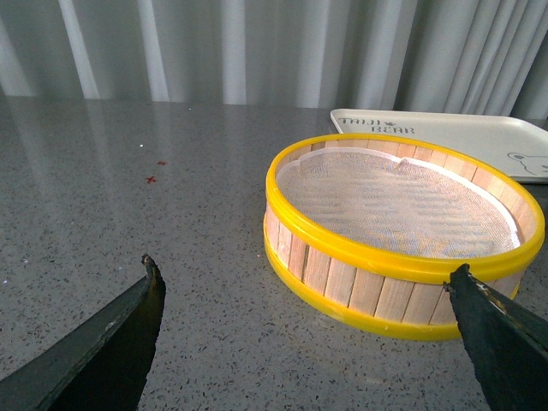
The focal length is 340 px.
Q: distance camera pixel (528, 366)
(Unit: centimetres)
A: 7.3 cm
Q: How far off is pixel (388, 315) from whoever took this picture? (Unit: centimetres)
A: 22.2 cm
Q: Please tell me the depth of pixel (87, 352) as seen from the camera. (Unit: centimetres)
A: 6.6 cm
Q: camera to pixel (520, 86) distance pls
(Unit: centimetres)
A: 69.0 cm
